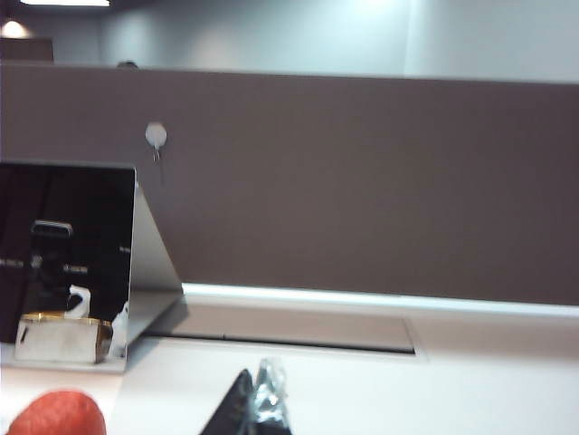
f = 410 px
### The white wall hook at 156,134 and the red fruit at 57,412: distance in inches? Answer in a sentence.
The straight-line distance between the white wall hook at 156,134 and the red fruit at 57,412 is 15.6 inches.

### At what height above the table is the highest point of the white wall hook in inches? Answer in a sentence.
The top of the white wall hook is 10.5 inches above the table.

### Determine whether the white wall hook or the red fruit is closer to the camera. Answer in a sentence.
Between the red fruit and the white wall hook, the nearer to the camera turns out to be the red fruit.

